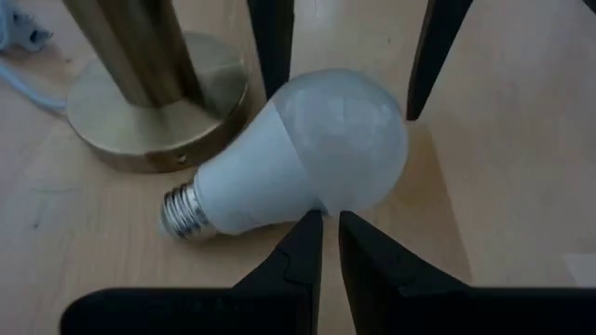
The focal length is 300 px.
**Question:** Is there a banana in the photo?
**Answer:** No, there isn't.

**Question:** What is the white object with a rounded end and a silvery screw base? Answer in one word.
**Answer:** Bulb

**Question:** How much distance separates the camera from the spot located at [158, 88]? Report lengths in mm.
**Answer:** 153 mm.

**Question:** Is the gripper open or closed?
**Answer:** The gripper is open.

